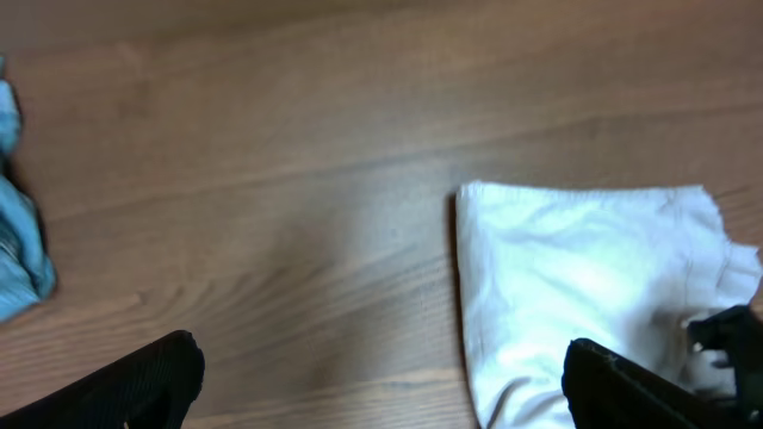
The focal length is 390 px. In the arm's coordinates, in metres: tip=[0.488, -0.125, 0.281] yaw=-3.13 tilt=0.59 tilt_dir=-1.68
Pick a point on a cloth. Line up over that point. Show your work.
Cloth: at (602, 266)
Spot straight below the gripper: (357, 287)
Error right in the picture ≈ 0.251 m
Error up in the picture ≈ 0.022 m
Picture right, in the arm's axes = (cos(yaw), sin(yaw)) = (cos(-3.13), sin(-3.13)) = (-1.000, -0.012)
Picture up, in the arm's axes = (-sin(yaw), cos(yaw)) = (0.012, -1.000)
Move = error right × picture right + error up × picture up = 0.251 × (-1.000, -0.012) + 0.022 × (0.012, -1.000) = (-0.251, -0.025) m
Goal = tip + move = (0.488, -0.125) + (-0.251, -0.025) = (0.237, -0.150) m
Length of the move = √((-0.251)² + (-0.025)²) = 0.252 m
Lined up already (within 0.02 m)? 0.252 ≥ 0.02, so no
